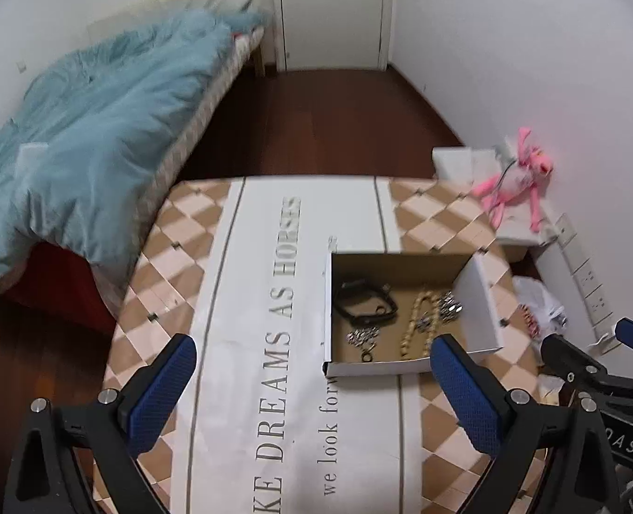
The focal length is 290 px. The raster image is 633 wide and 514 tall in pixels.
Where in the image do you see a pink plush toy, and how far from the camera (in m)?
(514, 183), 0.741 m

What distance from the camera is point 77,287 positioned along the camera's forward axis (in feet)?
1.381

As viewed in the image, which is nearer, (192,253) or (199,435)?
(199,435)

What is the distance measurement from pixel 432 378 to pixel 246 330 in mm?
226

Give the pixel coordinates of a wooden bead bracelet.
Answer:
(419, 321)

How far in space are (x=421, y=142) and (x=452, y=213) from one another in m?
1.117

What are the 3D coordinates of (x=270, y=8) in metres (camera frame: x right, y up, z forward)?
(-0.327, 1.831, 1.495)

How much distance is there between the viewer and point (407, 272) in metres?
0.332

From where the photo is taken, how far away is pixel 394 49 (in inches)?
72.45

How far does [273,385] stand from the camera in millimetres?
289

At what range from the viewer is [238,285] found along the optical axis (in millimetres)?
362

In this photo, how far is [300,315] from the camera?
339 millimetres

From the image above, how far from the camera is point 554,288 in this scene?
701 mm

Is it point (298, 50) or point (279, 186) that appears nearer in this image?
point (279, 186)

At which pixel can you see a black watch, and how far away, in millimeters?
[363,307], 342 millimeters

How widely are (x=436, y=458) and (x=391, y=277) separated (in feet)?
0.739

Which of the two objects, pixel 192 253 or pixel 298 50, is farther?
pixel 298 50

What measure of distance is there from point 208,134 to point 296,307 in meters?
1.420

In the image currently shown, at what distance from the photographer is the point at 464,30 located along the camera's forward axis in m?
0.899

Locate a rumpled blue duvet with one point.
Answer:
(91, 141)

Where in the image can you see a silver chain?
(449, 304)

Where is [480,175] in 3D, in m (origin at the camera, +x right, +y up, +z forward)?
(0.600, 0.295, 0.888)

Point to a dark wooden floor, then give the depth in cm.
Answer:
(337,123), 145.7 cm
